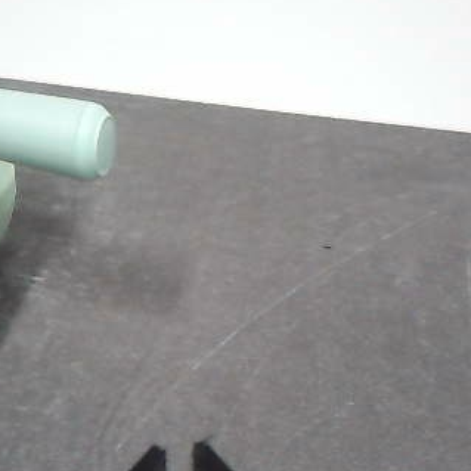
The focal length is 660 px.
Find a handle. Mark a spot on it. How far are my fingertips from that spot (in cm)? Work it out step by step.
Where the fingertips would meet: pixel (182, 467), depth: about 12.3 cm
Handle: pixel (65, 136), depth: about 26.6 cm
Forward = object depth - fingertip depth = 26.6 - 12.3 = 14.3 cm
Right of the fingertips: about -4.6 cm
Down from the fingertips: about -9.8 cm
Straight-line distance = sqrt(forward^2 + right^2 + down^2) = sqrt(14.3^2 + (-4.6)^2 + (-9.8)^2) = 17.9 cm
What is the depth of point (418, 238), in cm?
48.2
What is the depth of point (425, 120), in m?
0.700
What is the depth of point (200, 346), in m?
0.350
